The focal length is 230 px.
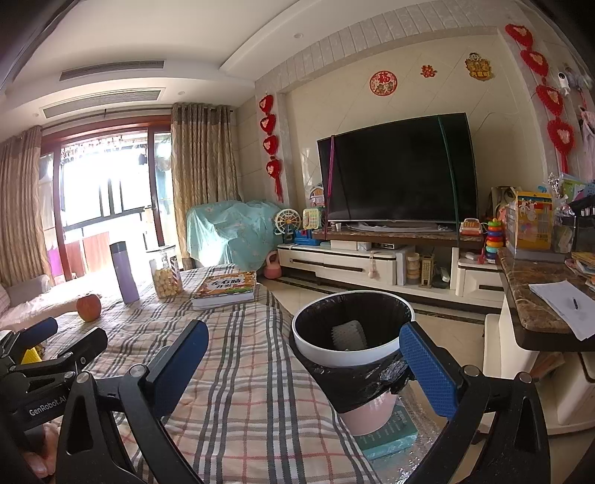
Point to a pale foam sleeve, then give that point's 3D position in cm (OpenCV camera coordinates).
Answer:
[348, 335], at (8.6, 14.9, 40.6)

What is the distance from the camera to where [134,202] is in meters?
3.14

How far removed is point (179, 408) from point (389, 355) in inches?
11.05

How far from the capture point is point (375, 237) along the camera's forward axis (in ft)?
4.77

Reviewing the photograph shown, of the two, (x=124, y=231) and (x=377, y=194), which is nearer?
(x=377, y=194)

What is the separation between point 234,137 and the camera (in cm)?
279.5

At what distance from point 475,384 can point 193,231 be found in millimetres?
2639

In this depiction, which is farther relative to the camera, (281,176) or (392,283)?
(281,176)

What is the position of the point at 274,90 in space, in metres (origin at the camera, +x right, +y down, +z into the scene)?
(-0.307, -1.807, 2.021)

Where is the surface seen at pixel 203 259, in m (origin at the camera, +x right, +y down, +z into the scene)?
(-1.039, 0.036, 2.248)

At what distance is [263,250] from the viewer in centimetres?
209.4

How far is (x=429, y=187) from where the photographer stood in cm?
123.4

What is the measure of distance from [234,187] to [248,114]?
1035 mm

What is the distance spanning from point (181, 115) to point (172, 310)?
276.1 centimetres

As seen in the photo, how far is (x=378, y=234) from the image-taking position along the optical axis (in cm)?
145.2

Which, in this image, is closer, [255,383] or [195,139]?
[255,383]

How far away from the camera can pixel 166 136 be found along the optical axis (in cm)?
238.1

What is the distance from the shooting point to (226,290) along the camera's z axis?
541 mm
